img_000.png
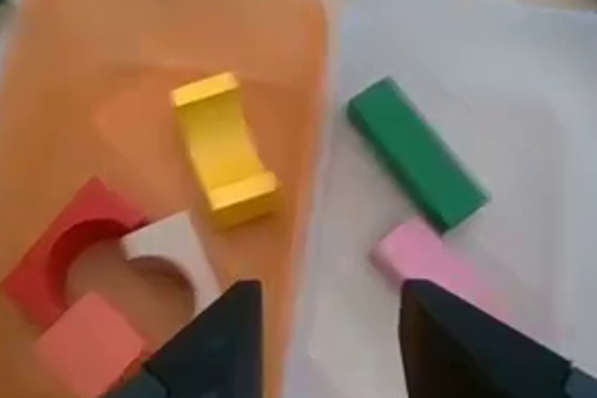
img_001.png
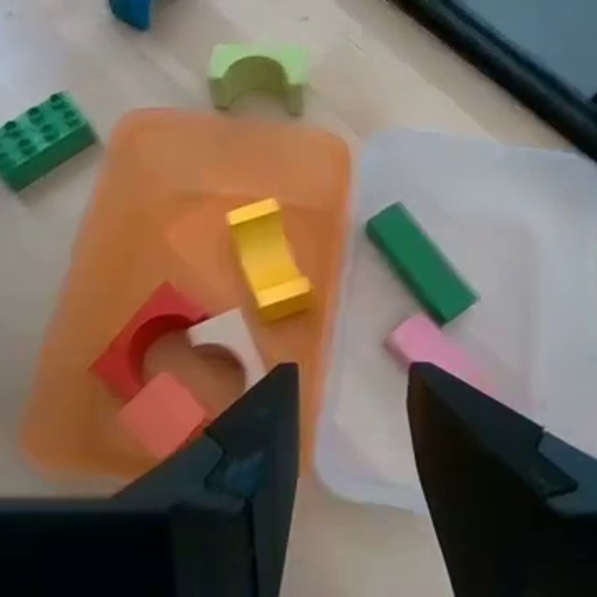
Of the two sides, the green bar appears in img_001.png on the right.
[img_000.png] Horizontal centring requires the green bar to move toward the left.
